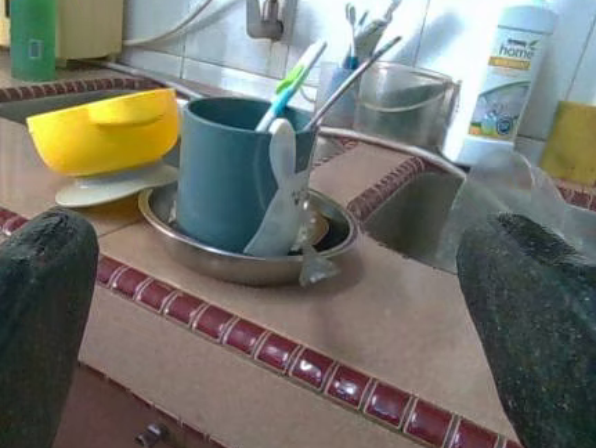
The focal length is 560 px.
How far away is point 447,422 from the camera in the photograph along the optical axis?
0.258 m

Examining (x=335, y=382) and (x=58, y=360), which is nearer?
(x=58, y=360)

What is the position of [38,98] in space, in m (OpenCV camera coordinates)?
(-0.351, -0.169, 0.719)

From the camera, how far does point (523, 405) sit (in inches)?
3.30

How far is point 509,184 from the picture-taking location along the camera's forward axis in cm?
65.7

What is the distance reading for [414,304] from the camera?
34.9 cm

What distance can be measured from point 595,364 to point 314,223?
1.027 ft

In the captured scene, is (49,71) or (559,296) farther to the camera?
(49,71)

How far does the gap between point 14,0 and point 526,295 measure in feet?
2.658

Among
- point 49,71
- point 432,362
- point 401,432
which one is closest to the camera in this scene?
point 401,432

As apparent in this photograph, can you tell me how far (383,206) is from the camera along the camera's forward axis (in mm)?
555

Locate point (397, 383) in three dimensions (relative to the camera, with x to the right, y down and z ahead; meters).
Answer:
(0.047, 0.076, 0.274)

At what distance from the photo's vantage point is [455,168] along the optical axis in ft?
2.212

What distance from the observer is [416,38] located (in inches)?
29.88

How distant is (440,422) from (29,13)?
720mm

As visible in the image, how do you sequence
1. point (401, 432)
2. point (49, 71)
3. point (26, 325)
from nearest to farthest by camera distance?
point (26, 325) → point (401, 432) → point (49, 71)

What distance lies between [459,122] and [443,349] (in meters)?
0.423

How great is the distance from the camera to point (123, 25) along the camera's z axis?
0.954 m

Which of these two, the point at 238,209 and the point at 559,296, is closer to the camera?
the point at 559,296

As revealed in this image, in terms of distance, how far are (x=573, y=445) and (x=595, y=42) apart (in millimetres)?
722

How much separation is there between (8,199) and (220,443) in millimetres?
228

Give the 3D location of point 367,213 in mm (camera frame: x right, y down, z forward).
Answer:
(61, -10, 511)

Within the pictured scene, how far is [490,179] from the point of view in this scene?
2.192 feet
